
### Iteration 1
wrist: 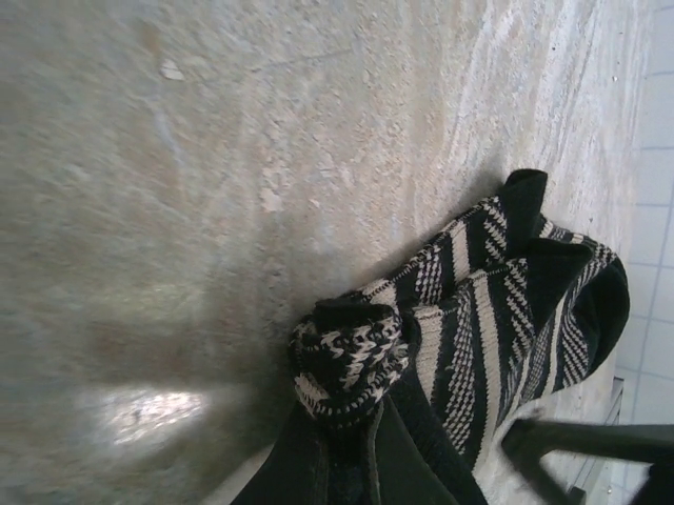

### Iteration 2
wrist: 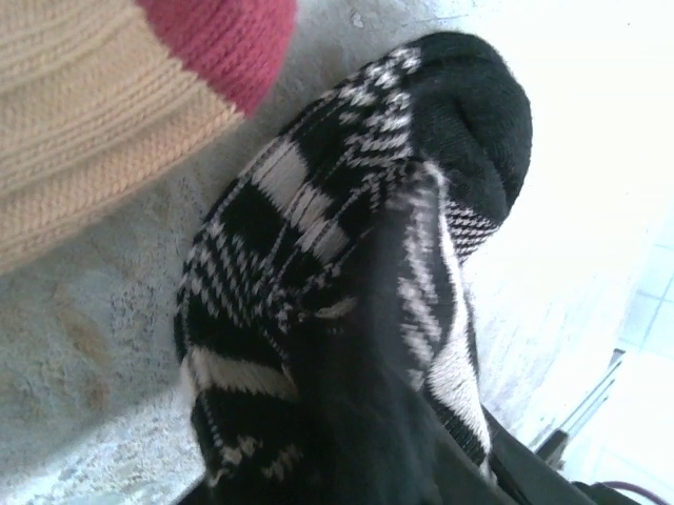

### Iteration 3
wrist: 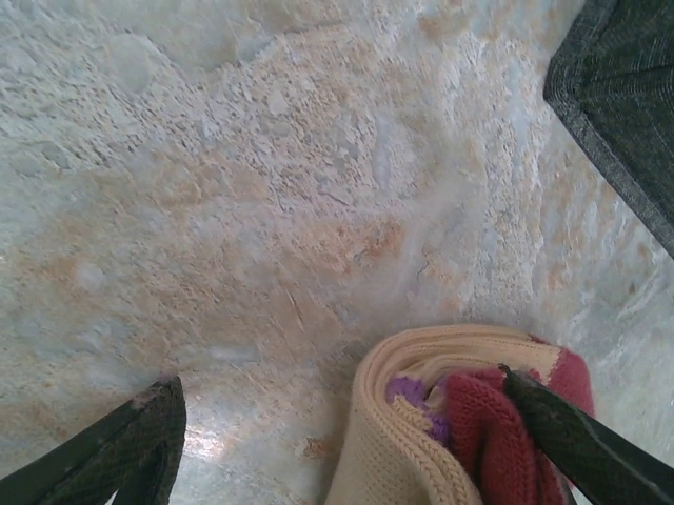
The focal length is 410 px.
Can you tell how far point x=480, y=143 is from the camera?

Approximately 12.4 cm.

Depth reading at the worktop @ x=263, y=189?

Around 9.8 cm.

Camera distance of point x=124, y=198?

Roughly 8.5 cm.

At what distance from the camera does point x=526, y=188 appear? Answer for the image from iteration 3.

13.7 cm from the camera.

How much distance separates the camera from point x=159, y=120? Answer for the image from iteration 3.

Depth: 8.5 cm.

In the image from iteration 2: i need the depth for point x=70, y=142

Approximately 5.5 cm.

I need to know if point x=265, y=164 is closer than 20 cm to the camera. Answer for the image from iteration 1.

Yep.

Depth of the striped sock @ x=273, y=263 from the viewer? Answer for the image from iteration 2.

Looks like 8.5 cm.

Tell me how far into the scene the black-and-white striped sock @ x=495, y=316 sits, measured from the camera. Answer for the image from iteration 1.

14.4 cm or so.

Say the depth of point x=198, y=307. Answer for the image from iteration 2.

It's 8.2 cm away.

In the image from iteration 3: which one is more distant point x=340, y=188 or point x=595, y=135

I'd go with point x=595, y=135.

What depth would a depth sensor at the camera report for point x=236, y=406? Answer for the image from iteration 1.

About 8.6 cm from the camera.

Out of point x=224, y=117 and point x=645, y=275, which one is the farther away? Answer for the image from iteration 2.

Point x=645, y=275 is further away.

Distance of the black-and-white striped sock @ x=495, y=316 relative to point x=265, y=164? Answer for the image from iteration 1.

Around 10.1 cm.

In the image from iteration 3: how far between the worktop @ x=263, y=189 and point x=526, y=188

The distance is about 9.0 cm.

